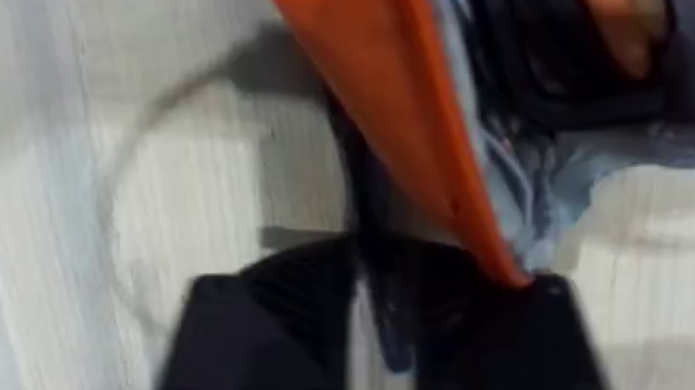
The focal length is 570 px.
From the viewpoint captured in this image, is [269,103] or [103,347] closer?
[269,103]

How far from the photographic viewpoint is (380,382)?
0.230m

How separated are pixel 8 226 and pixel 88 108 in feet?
0.198

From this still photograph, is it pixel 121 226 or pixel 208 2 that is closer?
pixel 208 2

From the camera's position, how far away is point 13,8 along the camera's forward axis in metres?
0.196

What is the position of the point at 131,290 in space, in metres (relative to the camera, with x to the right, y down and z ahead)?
(-0.084, 0.038, 0.228)

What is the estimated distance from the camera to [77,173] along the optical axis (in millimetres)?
214

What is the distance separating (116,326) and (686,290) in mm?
220

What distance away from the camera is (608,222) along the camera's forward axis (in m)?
0.198

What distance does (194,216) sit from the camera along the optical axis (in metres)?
0.214

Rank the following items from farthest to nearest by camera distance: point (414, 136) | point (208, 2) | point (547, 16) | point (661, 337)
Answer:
point (661, 337)
point (208, 2)
point (547, 16)
point (414, 136)

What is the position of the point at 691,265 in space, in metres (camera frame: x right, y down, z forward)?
(0.124, 0.026, 0.200)

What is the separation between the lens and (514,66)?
0.558 ft

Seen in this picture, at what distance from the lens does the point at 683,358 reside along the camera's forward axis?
0.212 metres

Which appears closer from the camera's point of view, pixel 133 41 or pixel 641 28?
pixel 641 28

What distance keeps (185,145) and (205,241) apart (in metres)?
0.037

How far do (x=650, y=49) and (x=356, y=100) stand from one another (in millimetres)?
80

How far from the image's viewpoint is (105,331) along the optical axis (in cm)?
23.5

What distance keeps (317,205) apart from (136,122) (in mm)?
70

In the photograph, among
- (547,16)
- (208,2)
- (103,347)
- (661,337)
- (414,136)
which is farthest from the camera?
(103,347)

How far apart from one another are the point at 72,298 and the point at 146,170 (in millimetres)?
65

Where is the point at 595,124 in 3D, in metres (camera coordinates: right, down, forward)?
(0.080, -0.023, 0.181)

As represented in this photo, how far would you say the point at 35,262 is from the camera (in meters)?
0.228
